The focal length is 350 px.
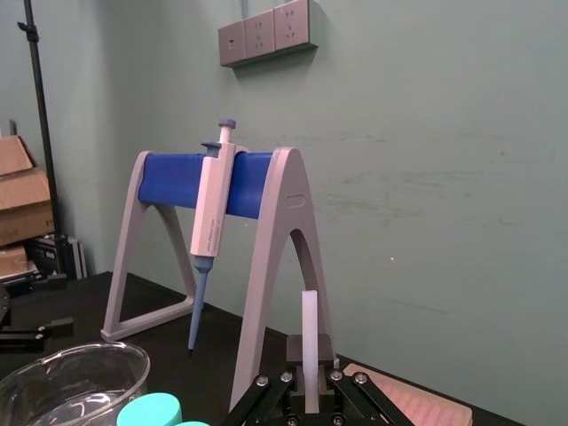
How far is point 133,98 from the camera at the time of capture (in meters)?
1.153

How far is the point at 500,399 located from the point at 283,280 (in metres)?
0.492

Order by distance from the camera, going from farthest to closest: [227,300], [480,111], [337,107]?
[227,300] → [337,107] → [480,111]

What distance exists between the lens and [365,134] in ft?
2.252

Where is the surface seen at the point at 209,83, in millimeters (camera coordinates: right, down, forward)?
(-206, -359, 926)

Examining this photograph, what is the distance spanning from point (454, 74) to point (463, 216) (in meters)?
0.240

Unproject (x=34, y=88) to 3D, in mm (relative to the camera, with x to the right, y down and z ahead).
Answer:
(-1213, -625, 1658)

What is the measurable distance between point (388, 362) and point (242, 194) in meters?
0.557

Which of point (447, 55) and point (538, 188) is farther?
point (447, 55)

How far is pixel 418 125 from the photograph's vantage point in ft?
2.046

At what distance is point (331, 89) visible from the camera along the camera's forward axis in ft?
2.348

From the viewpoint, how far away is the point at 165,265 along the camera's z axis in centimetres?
119.4

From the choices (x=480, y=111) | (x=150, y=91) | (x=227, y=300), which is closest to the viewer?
(x=480, y=111)

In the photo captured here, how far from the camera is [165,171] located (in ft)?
1.539

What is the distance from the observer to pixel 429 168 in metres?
0.623

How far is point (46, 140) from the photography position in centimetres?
98.8

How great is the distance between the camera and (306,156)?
0.777 m

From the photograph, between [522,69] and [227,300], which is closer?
[522,69]

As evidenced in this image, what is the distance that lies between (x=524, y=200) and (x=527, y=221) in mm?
34

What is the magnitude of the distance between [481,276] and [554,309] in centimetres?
10.9

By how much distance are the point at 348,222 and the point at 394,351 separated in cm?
28.5

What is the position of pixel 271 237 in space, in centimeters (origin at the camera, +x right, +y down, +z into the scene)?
(-1.5, 1.7, 32.3)

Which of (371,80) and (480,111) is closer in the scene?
(480,111)
